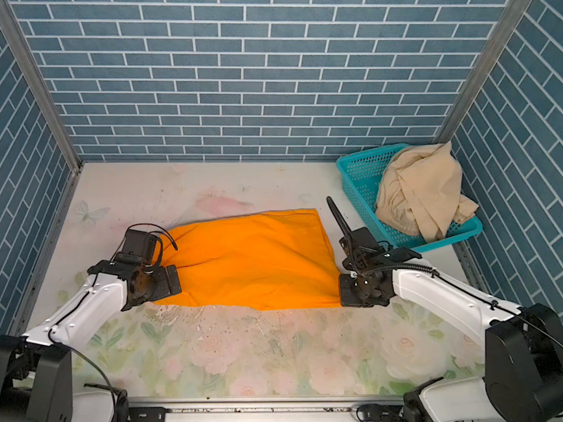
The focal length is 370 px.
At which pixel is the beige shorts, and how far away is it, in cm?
(420, 188), 102.3 cm
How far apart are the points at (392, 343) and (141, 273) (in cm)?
60.3
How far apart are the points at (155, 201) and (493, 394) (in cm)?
92.6
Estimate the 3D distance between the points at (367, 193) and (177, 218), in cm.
59.4
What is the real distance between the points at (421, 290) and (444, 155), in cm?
55.6
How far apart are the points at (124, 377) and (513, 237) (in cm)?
97.3
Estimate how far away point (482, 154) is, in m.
1.021
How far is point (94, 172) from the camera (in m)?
1.237
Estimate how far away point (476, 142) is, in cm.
105.1
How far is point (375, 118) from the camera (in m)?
1.152
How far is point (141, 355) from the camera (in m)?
0.853
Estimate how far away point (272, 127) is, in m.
1.172
